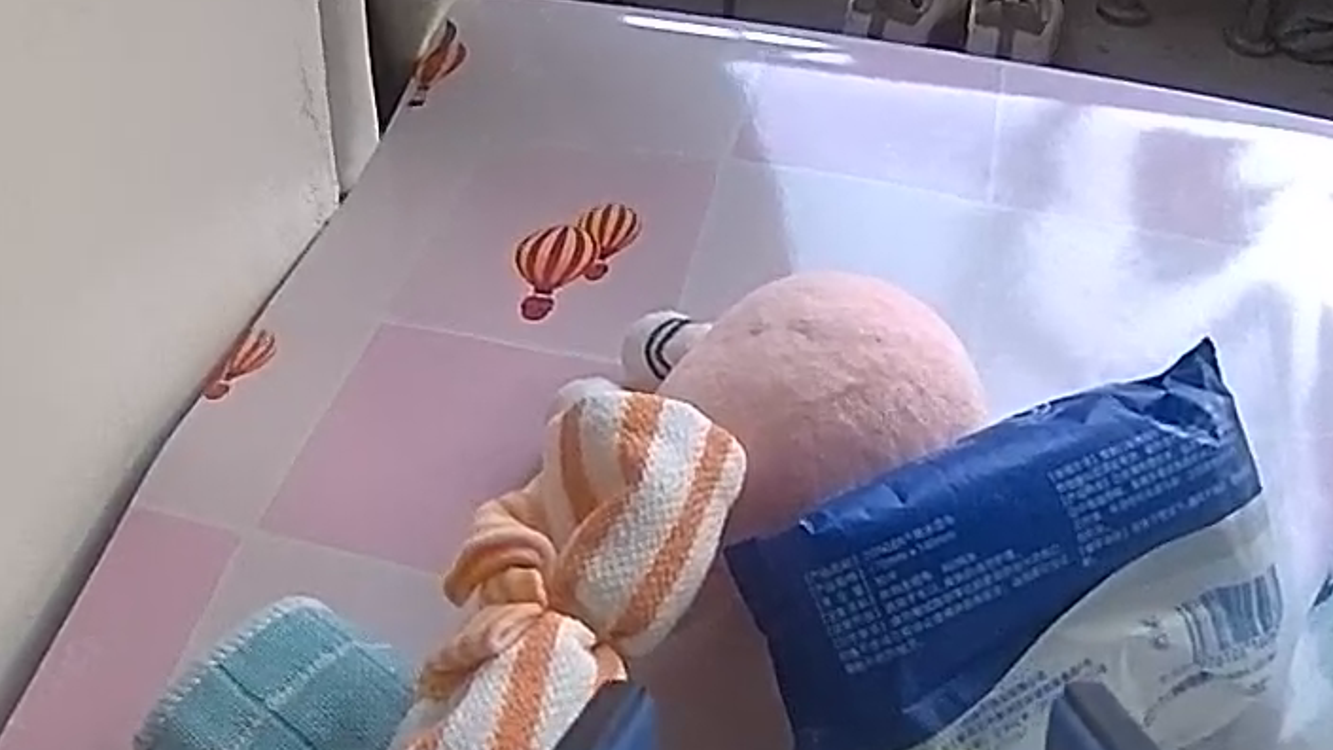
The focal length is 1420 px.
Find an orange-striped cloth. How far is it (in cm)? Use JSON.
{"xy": [568, 576], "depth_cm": 27.9}
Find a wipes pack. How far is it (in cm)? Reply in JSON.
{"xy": [1095, 533], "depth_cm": 30.3}
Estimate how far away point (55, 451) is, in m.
0.343
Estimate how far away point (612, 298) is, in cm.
46.3
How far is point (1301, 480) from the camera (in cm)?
42.5
